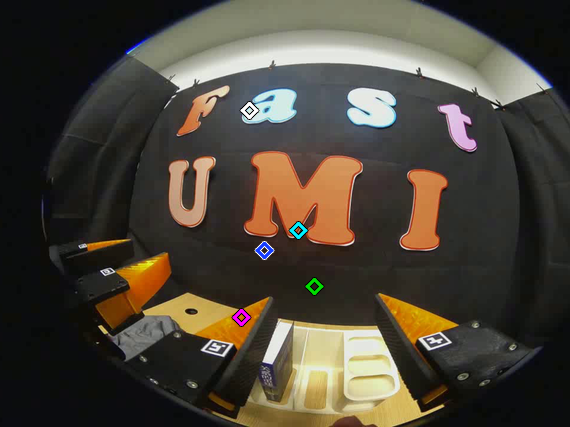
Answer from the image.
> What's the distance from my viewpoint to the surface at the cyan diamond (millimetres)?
603 millimetres
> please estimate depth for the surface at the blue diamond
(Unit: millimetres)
648 millimetres
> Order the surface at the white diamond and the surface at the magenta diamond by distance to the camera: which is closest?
The surface at the magenta diamond
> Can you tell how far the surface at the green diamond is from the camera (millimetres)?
608 millimetres
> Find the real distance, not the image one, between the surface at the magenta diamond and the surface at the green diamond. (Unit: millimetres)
557 millimetres
